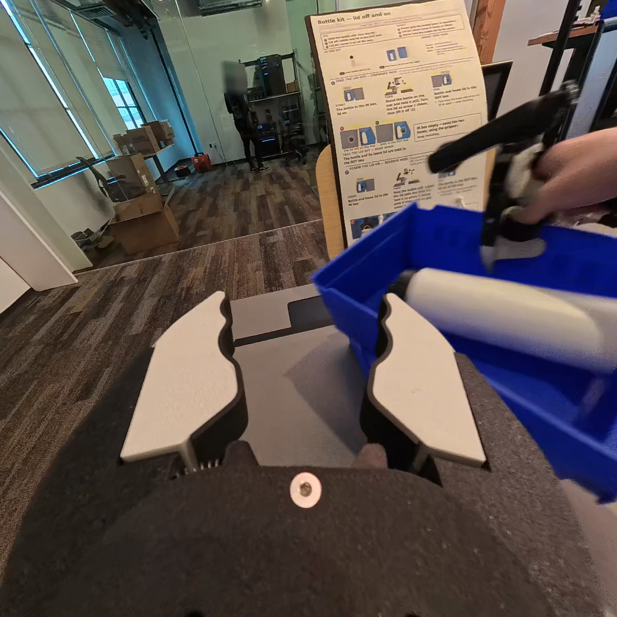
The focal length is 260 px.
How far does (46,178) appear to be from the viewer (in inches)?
123.24

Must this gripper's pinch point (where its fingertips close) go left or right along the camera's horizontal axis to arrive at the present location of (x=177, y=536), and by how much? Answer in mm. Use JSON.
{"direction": "left", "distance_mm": 21}

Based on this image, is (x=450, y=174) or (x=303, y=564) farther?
(x=450, y=174)

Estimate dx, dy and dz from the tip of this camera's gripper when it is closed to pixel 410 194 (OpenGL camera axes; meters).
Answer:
(0.196, 0.209, -0.350)

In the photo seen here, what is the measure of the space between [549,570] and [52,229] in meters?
3.766

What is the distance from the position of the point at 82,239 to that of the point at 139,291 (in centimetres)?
169.1

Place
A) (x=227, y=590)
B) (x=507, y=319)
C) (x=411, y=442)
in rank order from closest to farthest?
(x=227, y=590) < (x=411, y=442) < (x=507, y=319)

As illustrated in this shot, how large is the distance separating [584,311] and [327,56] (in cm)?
53.4

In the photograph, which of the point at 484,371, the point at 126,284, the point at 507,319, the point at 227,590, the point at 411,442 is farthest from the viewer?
the point at 126,284

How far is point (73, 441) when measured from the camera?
2.37 inches

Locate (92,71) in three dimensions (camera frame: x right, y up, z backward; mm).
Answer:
(-3820, 4189, -4582)

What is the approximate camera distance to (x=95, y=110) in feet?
14.499

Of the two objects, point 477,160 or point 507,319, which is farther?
point 477,160

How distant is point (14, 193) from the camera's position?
2.365 meters

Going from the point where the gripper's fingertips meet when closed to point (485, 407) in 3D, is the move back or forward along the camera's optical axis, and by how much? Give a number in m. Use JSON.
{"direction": "back", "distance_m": 0.074}

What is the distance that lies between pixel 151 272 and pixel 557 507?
118.61 inches

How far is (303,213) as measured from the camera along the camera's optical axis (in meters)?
3.203

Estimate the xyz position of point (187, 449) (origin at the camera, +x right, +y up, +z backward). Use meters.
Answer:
(-0.028, -0.033, -0.060)

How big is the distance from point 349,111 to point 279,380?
19.68 inches

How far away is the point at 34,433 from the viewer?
1.334 metres

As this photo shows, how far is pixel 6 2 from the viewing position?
3.135 metres

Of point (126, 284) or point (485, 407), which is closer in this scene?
point (485, 407)

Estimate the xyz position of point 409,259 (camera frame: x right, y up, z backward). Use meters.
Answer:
(0.173, 0.084, -0.444)

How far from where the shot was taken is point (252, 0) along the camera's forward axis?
463.0 centimetres

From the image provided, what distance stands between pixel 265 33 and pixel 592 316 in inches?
281.99

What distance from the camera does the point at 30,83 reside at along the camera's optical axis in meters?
3.249

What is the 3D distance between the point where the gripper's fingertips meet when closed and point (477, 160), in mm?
541
